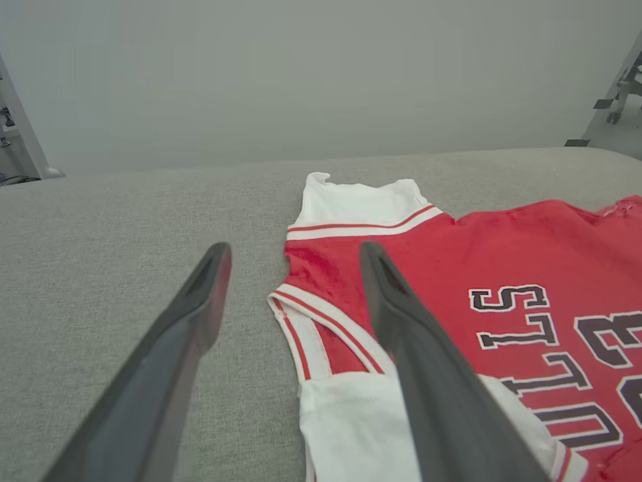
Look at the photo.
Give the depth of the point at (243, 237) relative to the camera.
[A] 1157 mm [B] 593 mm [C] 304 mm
[C] 304 mm
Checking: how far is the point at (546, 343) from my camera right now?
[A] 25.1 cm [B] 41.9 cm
[A] 25.1 cm
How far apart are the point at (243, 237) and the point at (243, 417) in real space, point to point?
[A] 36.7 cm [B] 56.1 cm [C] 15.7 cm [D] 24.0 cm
[C] 15.7 cm
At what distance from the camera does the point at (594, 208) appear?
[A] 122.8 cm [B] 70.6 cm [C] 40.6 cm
[C] 40.6 cm
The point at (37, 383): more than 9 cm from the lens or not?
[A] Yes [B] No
[A] Yes
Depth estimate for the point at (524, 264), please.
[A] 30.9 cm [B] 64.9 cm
[A] 30.9 cm
